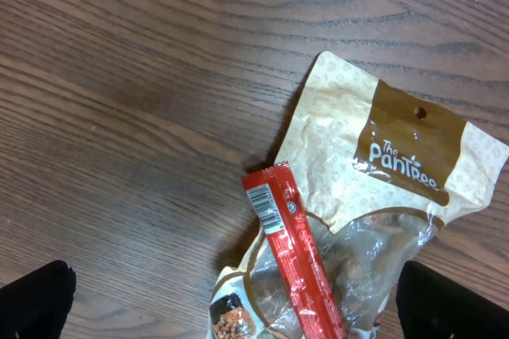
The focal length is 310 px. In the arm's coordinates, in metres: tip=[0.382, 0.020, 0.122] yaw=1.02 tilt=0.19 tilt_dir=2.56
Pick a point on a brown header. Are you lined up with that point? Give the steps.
Brown header: at (410, 137)
Where the gripper would land: (228, 171)
Offset right in the picture ≈ 0.116 m
Offset up in the picture ≈ 0.029 m
Picture right, in the arm's axes = (cos(yaw), sin(yaw)) = (cos(1.02), sin(1.02)) = (0.523, 0.852)
Picture up, in the arm's axes = (-sin(yaw), cos(yaw)) = (-0.852, 0.523)
Move = offset right * picture right + offset up * picture up = 0.116 * (0.523, 0.852) + 0.029 * (-0.852, 0.523) = (0.036, 0.114) m
New position = tip + move = (0.382, 0.020) + (0.036, 0.114) = (0.418, 0.134) m
Length of the move = sqrt(0.036^2 + 0.114^2) = 0.120 m
Lined up (within 0.02 m)? 0.120 >= 0.02, so no
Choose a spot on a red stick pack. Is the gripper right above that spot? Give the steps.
Red stick pack: at (270, 185)
Where the gripper would land: (228, 171)
Offset right in the picture ≈ 0.027 m
Offset up in the picture ≈ -0.003 m
Picture right, in the arm's axes = (cos(yaw), sin(yaw)) = (cos(1.02), sin(1.02)) = (0.523, 0.852)
Picture up, in the arm's axes = (-sin(yaw), cos(yaw)) = (-0.852, 0.523)
Move = offset right * picture right + offset up * picture up = 0.027 * (0.523, 0.852) + (-0.003) * (-0.852, 0.523) = (0.017, 0.021) m
New position = tip + move = (0.382, 0.020) + (0.017, 0.021) = (0.399, 0.041) m
Length of the move = sqrt(0.017^2 + 0.021^2) = 0.027 m
Lined up (within 0.02 m)? 0.027 >= 0.02, so no
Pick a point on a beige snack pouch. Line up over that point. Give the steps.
Beige snack pouch: at (395, 164)
Where the gripper would land: (228, 171)
Offset right in the picture ≈ 0.105 m
Offset up in the picture ≈ 0.013 m
Picture right, in the arm's axes = (cos(yaw), sin(yaw)) = (cos(1.02), sin(1.02)) = (0.523, 0.852)
Picture up, in the arm's axes = (-sin(yaw), cos(yaw)) = (-0.852, 0.523)
Move = offset right * picture right + offset up * picture up = 0.105 * (0.523, 0.852) + 0.013 * (-0.852, 0.523) = (0.044, 0.096) m
New position = tip + move = (0.382, 0.020) + (0.044, 0.096) = (0.426, 0.116) m
Length of the move = sqrt(0.044^2 + 0.096^2) = 0.106 m
Lined up before moving (within 0.02 m)? 0.106 >= 0.02, so no
